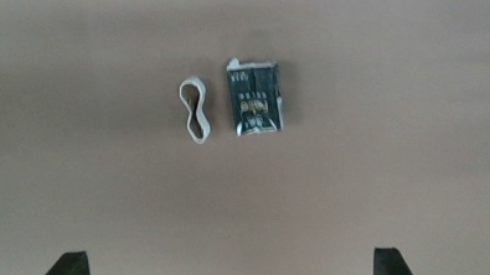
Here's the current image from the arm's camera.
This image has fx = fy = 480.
Let's figure out how wide the black printed packet is. Use centimetres. Leave out the unit.
=> 5.0
I'd like the real length of the black printed packet, please. Use centimetres. Leave out the unit.
=> 7.5
how far away is the black printed packet from the camera in this shot
Use centimetres. Leave out the unit.
=> 49.5
